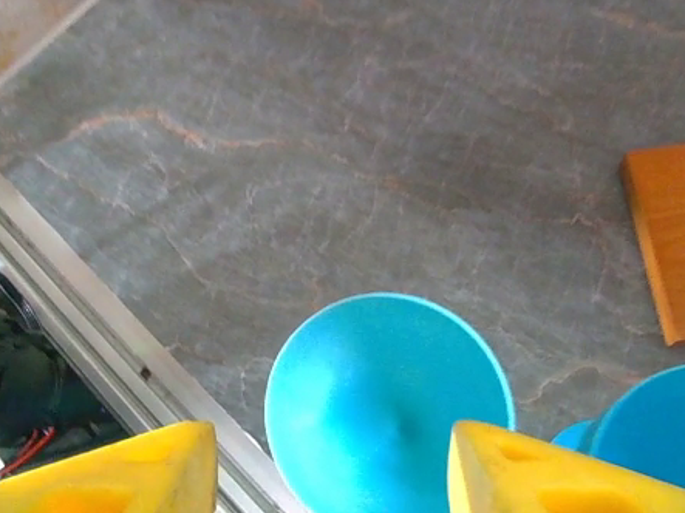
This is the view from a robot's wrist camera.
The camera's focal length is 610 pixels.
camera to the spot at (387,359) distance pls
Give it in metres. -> 0.240
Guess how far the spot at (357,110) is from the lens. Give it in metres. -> 0.443
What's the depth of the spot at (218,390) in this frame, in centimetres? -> 39.1
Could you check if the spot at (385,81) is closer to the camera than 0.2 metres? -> no
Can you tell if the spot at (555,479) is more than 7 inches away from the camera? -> no
